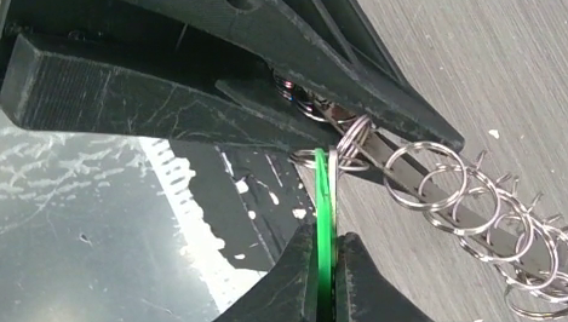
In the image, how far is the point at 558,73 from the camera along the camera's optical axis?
493 mm

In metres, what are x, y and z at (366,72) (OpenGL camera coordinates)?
(0.024, 0.026, -0.152)

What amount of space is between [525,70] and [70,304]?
1.683ft

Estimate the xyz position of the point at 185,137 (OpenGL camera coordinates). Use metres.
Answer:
(-0.027, 0.007, -0.153)

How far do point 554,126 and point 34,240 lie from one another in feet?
1.755

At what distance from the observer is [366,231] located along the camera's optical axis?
513 millimetres

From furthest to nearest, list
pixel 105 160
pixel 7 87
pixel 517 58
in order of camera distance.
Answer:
pixel 105 160 > pixel 517 58 > pixel 7 87

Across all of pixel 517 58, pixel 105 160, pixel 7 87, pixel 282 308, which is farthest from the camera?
pixel 105 160

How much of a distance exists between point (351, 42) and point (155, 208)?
1.333 feet

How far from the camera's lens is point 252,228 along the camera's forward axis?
527 millimetres

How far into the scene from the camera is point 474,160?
0.504 meters

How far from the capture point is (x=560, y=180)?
48.8 centimetres

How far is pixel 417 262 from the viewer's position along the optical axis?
50.4 centimetres

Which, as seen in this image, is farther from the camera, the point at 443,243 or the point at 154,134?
the point at 443,243

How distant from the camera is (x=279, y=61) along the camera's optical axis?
0.143 metres

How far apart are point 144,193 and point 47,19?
425mm

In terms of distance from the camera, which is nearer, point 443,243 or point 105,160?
point 443,243

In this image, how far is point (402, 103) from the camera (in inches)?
5.95

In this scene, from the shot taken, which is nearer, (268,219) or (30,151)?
(268,219)

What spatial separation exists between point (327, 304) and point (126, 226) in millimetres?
481

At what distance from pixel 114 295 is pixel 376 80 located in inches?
18.41

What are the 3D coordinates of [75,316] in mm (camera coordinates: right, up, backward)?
(-209, -158, -550)

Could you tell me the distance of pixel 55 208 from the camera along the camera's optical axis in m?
0.556
